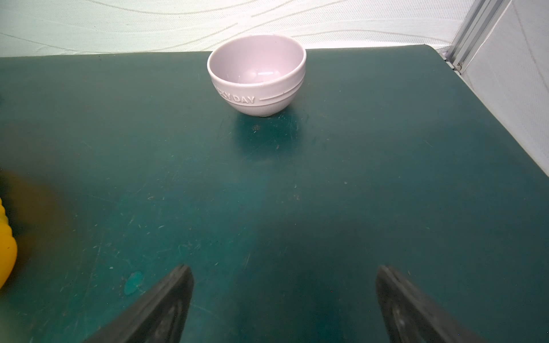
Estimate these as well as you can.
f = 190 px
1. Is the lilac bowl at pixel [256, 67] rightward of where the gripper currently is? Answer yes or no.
no
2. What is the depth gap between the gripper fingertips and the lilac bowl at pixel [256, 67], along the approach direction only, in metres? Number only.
0.242
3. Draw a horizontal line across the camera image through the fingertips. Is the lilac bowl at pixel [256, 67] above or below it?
above
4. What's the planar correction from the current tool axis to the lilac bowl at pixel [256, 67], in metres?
0.033 left, 0.085 up
